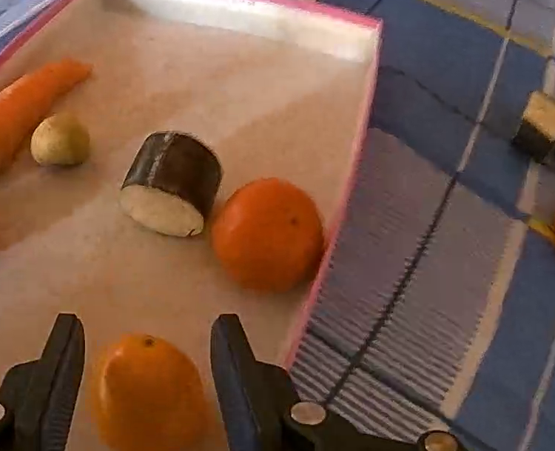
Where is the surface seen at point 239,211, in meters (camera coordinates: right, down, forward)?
(-0.013, -0.005, 0.152)

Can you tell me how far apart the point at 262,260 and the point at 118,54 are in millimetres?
169

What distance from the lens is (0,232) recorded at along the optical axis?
17.3cm

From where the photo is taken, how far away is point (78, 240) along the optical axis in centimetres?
17.5

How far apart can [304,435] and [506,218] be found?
170 millimetres

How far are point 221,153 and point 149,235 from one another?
2.08 inches

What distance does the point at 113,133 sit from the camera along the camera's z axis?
0.208m

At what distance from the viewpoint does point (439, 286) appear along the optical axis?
0.179m

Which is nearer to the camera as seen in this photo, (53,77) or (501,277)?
(501,277)

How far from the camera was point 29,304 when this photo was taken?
158 millimetres

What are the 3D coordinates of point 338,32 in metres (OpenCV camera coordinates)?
(0.039, -0.104, 0.237)

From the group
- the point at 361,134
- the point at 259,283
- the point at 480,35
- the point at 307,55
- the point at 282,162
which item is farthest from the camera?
the point at 480,35

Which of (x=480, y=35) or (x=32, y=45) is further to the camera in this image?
(x=480, y=35)

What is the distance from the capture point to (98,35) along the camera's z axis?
0.824 ft

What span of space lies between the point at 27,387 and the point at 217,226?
89 millimetres

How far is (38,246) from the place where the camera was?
0.563 ft

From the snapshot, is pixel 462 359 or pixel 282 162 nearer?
pixel 462 359

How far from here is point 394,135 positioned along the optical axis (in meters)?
0.223

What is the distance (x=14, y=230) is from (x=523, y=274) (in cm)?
23.0

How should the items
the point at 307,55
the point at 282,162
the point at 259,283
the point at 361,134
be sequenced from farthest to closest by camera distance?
1. the point at 307,55
2. the point at 282,162
3. the point at 361,134
4. the point at 259,283

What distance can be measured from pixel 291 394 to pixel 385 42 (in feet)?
0.778

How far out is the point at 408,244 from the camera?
0.189 metres

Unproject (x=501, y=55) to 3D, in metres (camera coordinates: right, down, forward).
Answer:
(0.162, -0.109, 0.271)
